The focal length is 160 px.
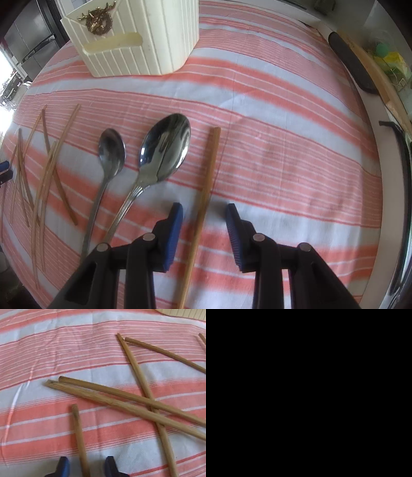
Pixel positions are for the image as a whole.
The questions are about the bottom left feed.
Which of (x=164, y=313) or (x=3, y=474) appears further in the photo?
(x=164, y=313)

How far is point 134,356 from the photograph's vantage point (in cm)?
17.7

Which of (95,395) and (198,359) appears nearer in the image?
(95,395)

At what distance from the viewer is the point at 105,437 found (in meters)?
0.13

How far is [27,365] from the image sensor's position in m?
0.17

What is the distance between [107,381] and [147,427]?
0.06 meters

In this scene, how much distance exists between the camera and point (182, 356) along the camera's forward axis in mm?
186

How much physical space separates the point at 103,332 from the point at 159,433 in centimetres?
14.2

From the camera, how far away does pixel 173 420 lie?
138 millimetres

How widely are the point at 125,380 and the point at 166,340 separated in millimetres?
99

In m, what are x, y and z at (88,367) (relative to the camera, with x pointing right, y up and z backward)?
(-0.015, 0.027, -0.165)

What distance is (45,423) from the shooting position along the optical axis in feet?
0.43

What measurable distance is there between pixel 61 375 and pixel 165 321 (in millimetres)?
192

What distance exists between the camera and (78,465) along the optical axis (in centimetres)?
11.5

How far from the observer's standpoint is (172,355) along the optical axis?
0.18m

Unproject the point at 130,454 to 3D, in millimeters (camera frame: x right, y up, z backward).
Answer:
(24, -50, -122)

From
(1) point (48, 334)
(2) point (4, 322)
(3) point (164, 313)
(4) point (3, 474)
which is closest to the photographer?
(4) point (3, 474)
